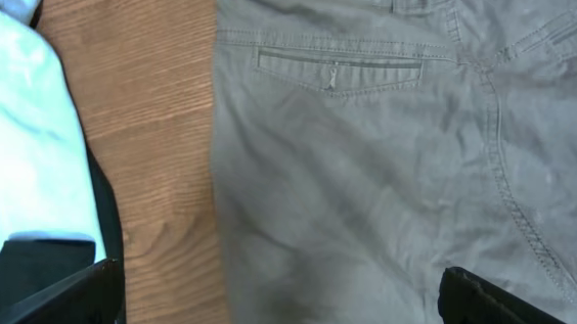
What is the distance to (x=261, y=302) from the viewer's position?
291 mm

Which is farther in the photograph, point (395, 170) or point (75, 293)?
point (395, 170)

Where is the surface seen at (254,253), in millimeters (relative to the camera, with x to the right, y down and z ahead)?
(-30, 81, 291)

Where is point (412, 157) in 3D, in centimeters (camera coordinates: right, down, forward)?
(10.5, -0.3, 28.1)

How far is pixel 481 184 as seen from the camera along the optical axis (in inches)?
10.91

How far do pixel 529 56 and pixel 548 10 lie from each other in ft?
0.133

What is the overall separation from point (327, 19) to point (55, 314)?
281 millimetres

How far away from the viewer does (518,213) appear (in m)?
0.275

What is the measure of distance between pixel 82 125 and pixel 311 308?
0.266 metres

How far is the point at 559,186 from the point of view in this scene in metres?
0.273

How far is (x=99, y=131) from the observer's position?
11.88 inches

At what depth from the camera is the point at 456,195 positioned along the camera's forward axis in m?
0.279

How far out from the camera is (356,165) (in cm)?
28.5

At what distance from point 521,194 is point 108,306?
0.305m

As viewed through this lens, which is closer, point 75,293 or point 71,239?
point 75,293

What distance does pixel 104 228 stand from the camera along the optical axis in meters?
0.291

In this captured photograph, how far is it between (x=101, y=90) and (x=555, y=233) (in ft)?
1.349

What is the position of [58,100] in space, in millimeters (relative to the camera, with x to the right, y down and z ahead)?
(-203, -54, 288)

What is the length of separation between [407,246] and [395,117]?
0.110m

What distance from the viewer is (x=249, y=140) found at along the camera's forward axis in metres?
0.292

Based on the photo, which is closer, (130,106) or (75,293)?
(75,293)
